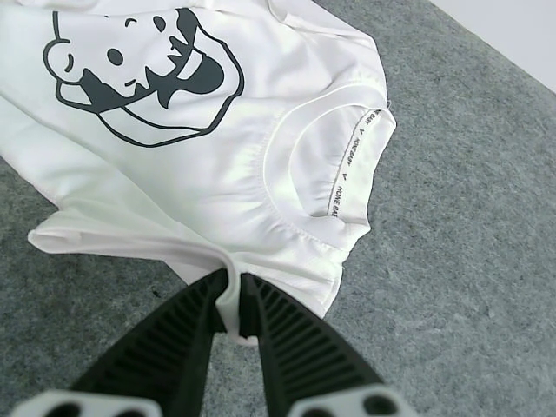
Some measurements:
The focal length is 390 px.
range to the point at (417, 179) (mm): 294
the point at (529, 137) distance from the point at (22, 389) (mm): 401
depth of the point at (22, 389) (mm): 178
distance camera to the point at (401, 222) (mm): 273
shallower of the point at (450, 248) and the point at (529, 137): point at (450, 248)
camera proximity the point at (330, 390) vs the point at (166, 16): point at (330, 390)
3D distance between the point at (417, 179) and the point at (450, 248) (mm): 55
